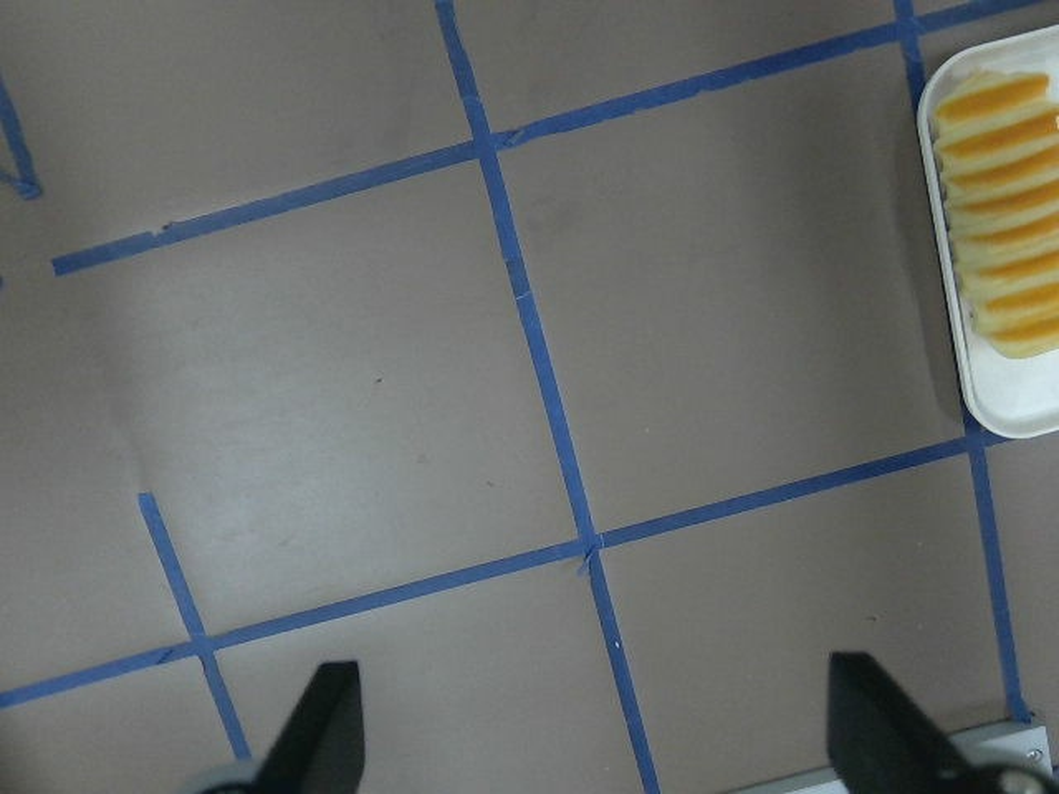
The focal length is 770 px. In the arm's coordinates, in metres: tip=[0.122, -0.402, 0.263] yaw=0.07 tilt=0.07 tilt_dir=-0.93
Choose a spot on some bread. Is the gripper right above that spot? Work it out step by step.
Bread: pixel (998, 123)
Going straight down, the gripper lands at: (537, 415)
Gap right in the picture ~ 0.234 m
Gap up in the picture ~ 0.151 m
Picture right, in the arm's axes = (cos(yaw), sin(yaw)) = (cos(0.07), sin(0.07)) = (0.998, 0.070)
Picture up, in the arm's axes = (-sin(yaw), cos(yaw)) = (-0.070, 0.998)
Move = gap right * picture right + gap up * picture up = 0.234 * (0.998, 0.070) + 0.151 * (-0.070, 0.998) = (0.223, 0.167) m
New position = tip + move = (0.122, -0.402) + (0.223, 0.167) = (0.345, -0.235) m
Distance to move = sqrt(0.223**2 + 0.167**2) = 0.279 m
Lined up (within 0.02 m)? 0.279 >= 0.02, so no
